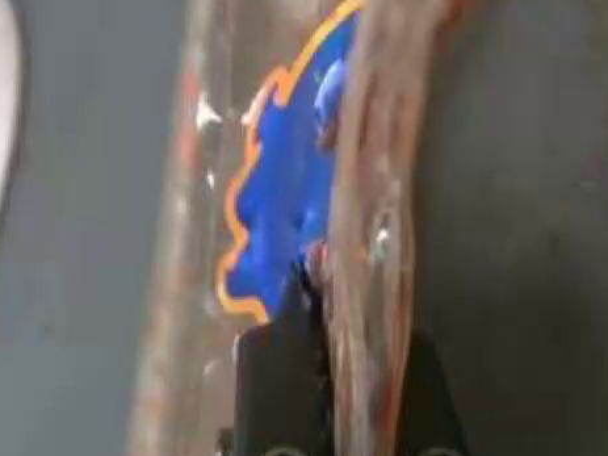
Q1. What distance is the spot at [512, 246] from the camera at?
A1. About 14.3 cm from the camera.

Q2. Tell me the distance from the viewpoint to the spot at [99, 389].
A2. Close to 20.9 cm.

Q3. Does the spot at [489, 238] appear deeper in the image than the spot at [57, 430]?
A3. No

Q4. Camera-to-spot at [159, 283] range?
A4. It's roughly 20.3 cm from the lens.

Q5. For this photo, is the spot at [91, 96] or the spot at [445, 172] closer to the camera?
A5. The spot at [445, 172], I think.

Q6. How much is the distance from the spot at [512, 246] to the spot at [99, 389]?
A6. About 13.8 cm apart.

